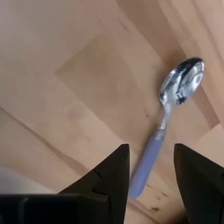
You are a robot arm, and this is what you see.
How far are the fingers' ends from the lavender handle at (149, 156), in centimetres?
Approx. 9.8 cm
